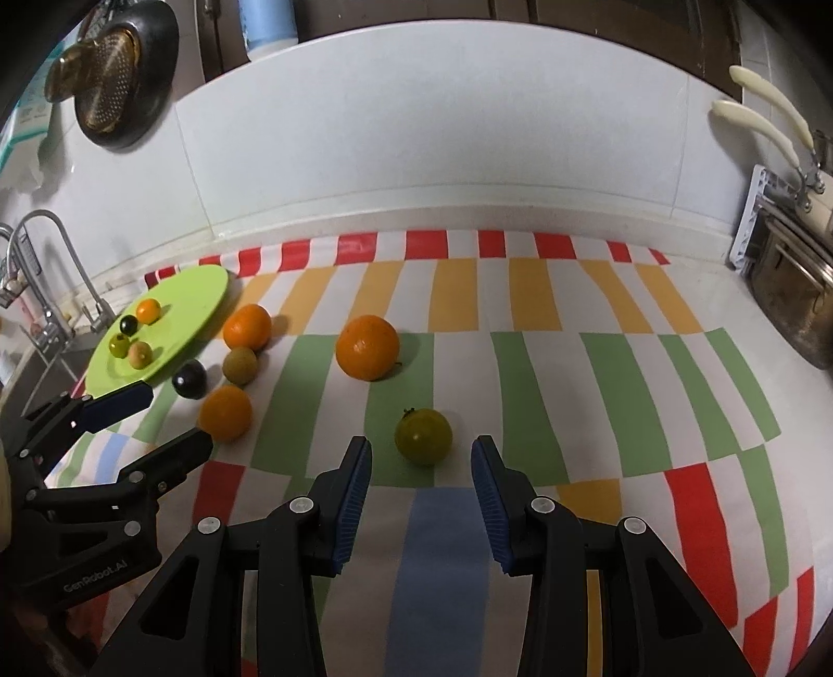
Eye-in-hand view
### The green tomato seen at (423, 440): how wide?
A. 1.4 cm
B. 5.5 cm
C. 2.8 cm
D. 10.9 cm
C. 2.8 cm

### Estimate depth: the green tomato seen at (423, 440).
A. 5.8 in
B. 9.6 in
A. 5.8 in

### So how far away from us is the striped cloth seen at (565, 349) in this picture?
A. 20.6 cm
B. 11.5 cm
A. 20.6 cm

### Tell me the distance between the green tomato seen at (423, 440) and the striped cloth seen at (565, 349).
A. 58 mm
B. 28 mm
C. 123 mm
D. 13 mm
C. 123 mm

